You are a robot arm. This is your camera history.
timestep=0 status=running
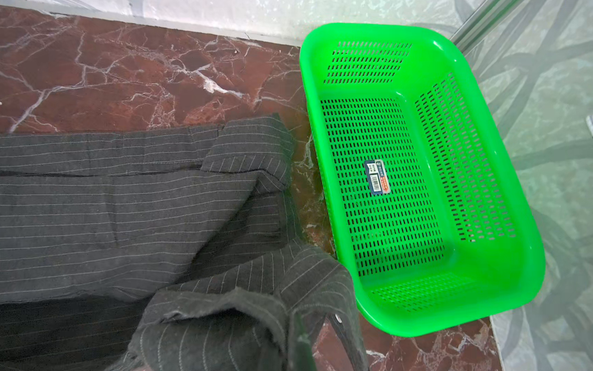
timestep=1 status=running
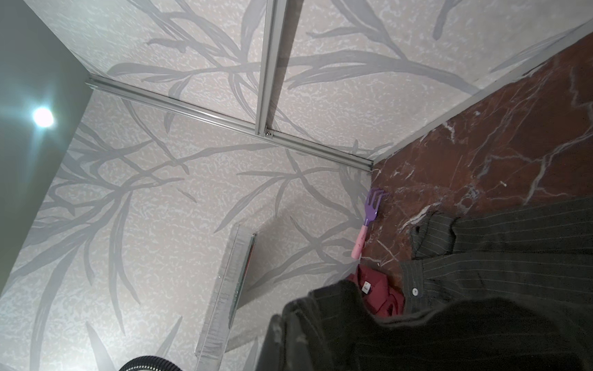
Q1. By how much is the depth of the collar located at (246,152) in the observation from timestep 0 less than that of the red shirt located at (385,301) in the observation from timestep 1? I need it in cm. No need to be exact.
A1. 19 centimeters

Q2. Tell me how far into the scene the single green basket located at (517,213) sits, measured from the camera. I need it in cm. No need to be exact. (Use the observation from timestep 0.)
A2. 31 centimeters

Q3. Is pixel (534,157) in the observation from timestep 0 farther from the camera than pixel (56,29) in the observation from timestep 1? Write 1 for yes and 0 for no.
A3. 0

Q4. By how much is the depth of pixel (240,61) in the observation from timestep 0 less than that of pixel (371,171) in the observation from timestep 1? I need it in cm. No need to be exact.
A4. 43 centimeters

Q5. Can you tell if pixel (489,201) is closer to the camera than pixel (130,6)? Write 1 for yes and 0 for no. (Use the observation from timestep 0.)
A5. 1

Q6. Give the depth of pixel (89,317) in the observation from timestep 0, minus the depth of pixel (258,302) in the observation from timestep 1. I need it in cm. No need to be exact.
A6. -45 centimeters

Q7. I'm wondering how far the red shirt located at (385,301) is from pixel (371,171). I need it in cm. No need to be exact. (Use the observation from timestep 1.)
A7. 44 centimeters

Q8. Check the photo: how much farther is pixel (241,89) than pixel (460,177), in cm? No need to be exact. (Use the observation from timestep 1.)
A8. 19 centimeters

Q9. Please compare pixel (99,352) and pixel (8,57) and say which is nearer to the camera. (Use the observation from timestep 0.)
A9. Pixel (99,352)

